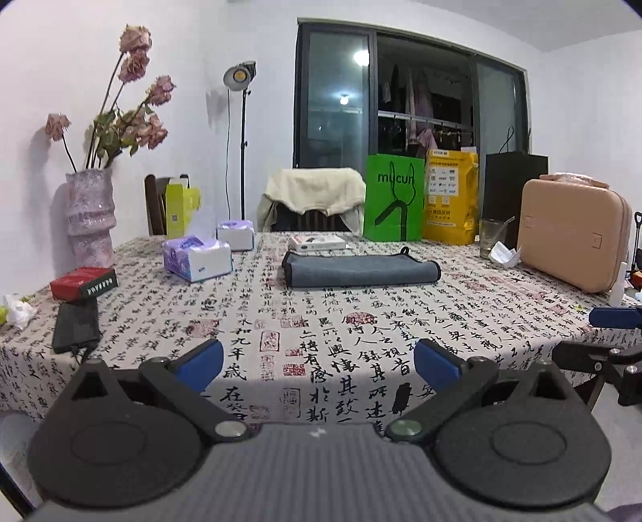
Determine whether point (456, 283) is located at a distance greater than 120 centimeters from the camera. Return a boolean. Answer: false
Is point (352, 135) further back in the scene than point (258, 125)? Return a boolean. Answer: true
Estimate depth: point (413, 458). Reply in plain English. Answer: The range from the camera to point (413, 458) is 4.9 centimeters.
